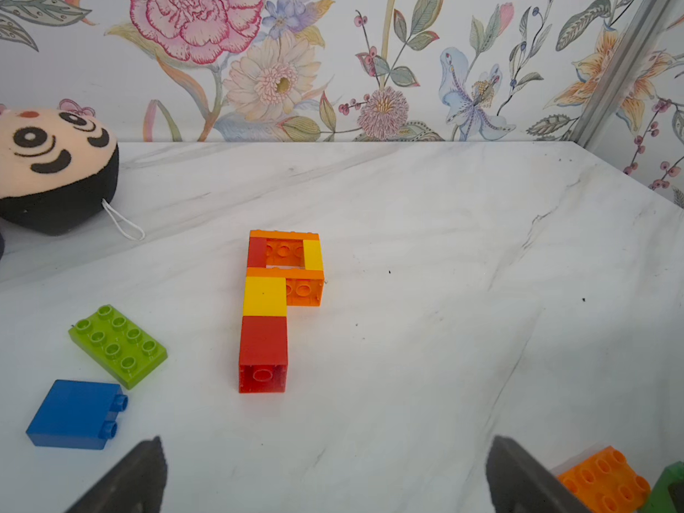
<question>Starting from the centre of the picture, which direction leads toward the blue brick at (73, 421), left or right? Return JSON.</question>
<answer>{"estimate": "left"}</answer>
<question>To get the plush doll more centred, should the arm rotate the camera a bit right? Return JSON.</question>
<answer>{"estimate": "no"}</answer>
<question>Should the gripper head left in the camera's view if it wants to get sideways closer to the plush doll? Return JSON.</question>
<answer>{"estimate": "yes"}</answer>
<question>To set a cup down as far from the small green brick at (128, 352) as possible, which side of the image should it go on, right or left? Return JSON.</question>
<answer>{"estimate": "right"}</answer>
